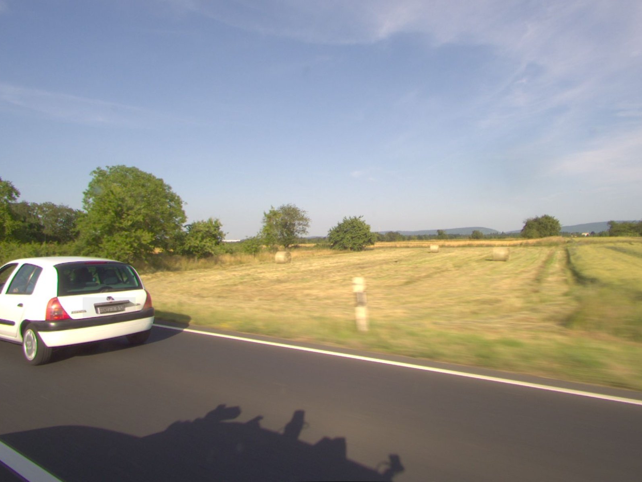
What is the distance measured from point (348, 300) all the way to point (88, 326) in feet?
35.1

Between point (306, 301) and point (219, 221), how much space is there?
36.5 metres

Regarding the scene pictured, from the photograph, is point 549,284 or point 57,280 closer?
point 57,280

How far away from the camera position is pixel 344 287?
19.5 metres

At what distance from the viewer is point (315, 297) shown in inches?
640

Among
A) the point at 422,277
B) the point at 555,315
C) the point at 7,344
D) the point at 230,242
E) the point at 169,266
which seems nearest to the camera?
the point at 7,344

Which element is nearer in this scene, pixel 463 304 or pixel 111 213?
pixel 463 304

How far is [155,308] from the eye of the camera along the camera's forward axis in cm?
564

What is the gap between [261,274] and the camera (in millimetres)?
29325

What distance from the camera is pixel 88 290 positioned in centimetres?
507

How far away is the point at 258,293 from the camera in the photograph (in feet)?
60.7

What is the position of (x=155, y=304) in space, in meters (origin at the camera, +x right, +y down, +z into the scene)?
(-2.32, 0.85, 5.65)

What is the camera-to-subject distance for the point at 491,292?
16.4m

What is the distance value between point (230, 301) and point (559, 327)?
445 inches

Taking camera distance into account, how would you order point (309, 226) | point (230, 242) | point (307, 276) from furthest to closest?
point (309, 226) > point (230, 242) > point (307, 276)

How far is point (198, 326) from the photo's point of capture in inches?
313

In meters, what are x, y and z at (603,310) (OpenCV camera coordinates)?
(5.78, 1.37, 7.74)

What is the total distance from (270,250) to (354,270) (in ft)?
83.8

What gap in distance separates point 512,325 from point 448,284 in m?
10.3

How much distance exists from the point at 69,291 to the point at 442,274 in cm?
2277

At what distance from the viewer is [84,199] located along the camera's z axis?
36.4 meters

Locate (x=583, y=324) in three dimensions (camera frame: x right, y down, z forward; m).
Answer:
(5.47, 1.67, 7.92)

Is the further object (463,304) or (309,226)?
(309,226)
